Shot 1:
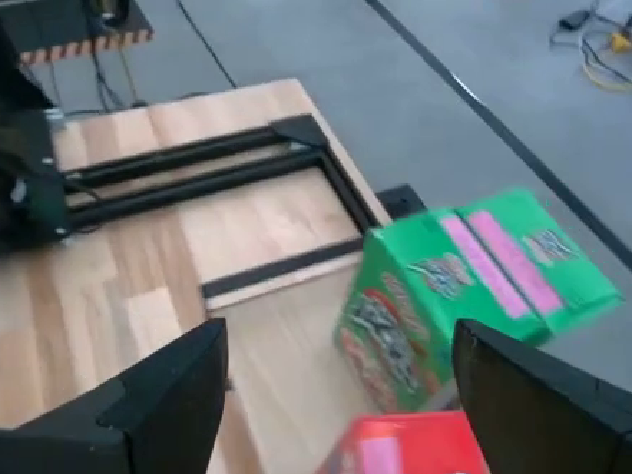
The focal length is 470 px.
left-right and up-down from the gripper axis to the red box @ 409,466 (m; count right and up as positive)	(+0.027, -0.063)
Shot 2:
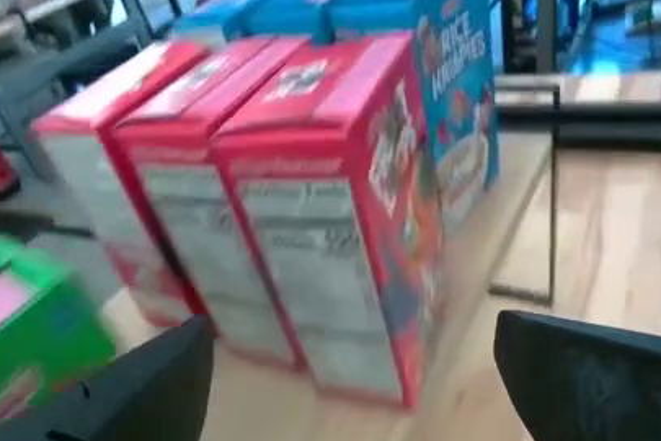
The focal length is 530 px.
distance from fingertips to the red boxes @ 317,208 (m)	0.054
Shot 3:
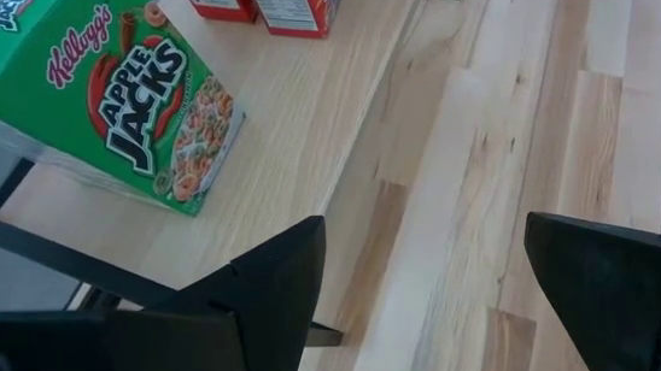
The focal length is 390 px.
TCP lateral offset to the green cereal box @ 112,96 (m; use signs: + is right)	-0.121
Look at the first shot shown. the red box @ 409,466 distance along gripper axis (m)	0.026
